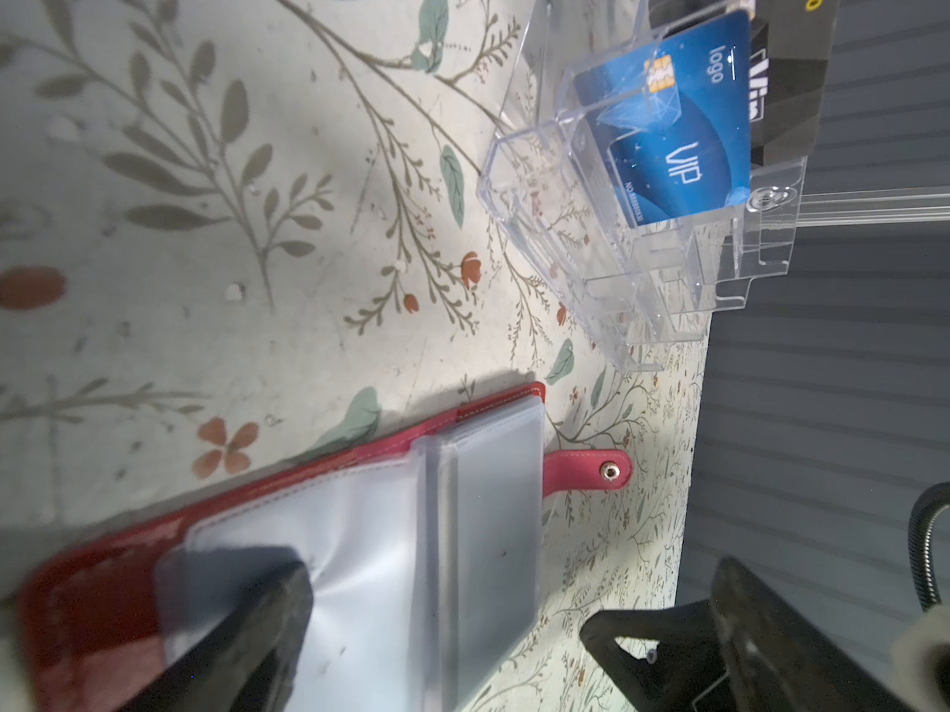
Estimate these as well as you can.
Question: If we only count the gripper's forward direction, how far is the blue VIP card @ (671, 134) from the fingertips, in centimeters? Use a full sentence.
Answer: The fingertips would come level with the blue VIP card @ (671, 134) after a forward move of 11.0 cm.

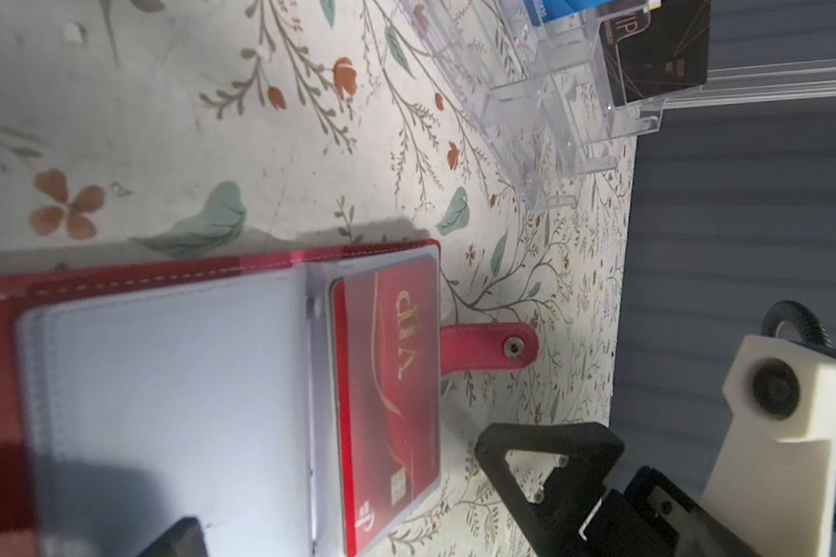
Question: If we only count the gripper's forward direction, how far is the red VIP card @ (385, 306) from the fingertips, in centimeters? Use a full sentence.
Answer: The fingertips would come level with the red VIP card @ (385, 306) after a forward move of 7.3 cm.

